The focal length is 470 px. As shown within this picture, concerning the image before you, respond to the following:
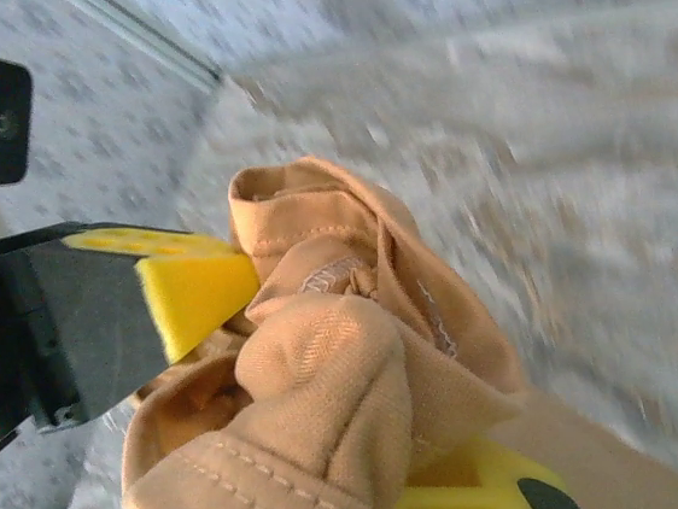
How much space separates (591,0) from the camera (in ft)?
1.296

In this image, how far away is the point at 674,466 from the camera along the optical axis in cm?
27.8

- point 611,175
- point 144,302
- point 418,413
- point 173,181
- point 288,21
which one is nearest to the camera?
point 418,413

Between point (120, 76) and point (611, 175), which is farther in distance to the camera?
point (120, 76)

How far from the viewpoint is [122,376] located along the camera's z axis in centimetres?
15.2

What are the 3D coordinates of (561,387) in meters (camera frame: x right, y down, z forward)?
(0.158, 0.095, 0.328)

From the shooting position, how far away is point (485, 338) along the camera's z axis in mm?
93

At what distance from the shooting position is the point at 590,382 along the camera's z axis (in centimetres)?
31.8

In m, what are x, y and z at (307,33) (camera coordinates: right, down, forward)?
(-0.040, -0.282, 0.597)

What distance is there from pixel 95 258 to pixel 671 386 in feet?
1.083

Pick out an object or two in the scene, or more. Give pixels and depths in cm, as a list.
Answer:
- t-shirt [343, 370]: 6.9 cm

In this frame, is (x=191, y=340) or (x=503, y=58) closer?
(x=191, y=340)

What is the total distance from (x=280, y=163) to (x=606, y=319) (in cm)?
40.4

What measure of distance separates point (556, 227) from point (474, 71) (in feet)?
0.603

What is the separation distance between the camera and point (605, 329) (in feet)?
1.055

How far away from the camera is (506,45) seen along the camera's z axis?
0.436 m

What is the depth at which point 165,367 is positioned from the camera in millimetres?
150

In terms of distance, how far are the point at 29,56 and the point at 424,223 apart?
0.555m
